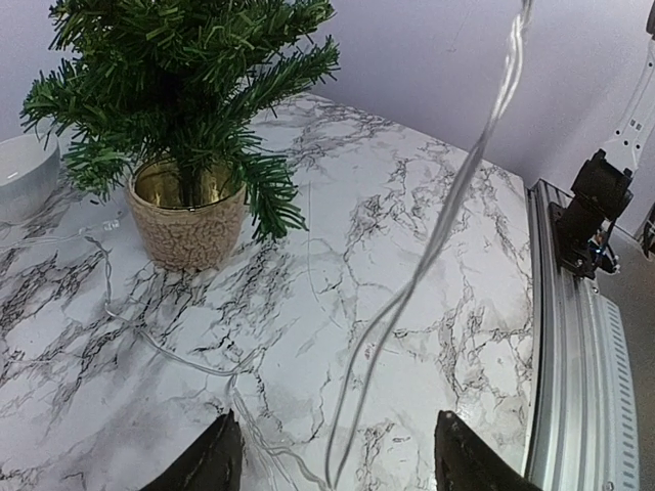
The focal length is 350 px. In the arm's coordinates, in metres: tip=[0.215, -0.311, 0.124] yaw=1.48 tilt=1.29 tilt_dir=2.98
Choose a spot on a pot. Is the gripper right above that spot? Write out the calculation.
Pot: at (185, 237)
Going straight down, the gripper lands at: (293, 490)
Gap right in the image ≈ -0.097 m
Gap up in the image ≈ 0.151 m
Image right, in the arm's axes = (cos(yaw), sin(yaw)) = (cos(1.48), sin(1.48)) = (0.091, 0.996)
Image up, in the arm's axes = (-sin(yaw), cos(yaw)) = (-0.996, 0.091)
Move = gap right × image right + gap up × image up = -0.097 × (0.091, 0.996) + 0.151 × (-0.996, 0.091) = (-0.159, -0.083) m
Goal = tip + move = (0.215, -0.311) + (-0.159, -0.083) = (0.056, -0.394) m
Length of the move = √((-0.159)² + (-0.083)²) = 0.179 m
Lined up (within 0.02 m)? 0.179 ≥ 0.02, so no
